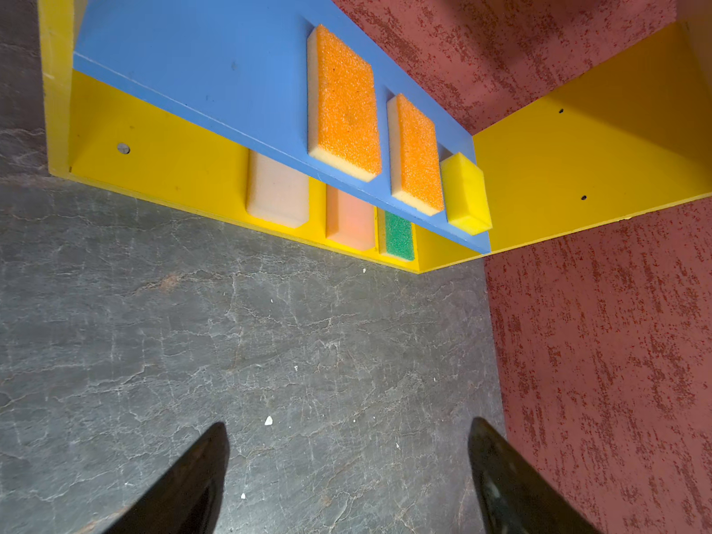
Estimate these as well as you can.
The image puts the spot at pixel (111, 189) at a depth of 26.4 centimetres.
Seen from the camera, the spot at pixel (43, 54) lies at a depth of 14.7 centimetres.
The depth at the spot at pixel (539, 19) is 43.7 centimetres.
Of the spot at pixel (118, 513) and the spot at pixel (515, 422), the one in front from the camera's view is the spot at pixel (118, 513).
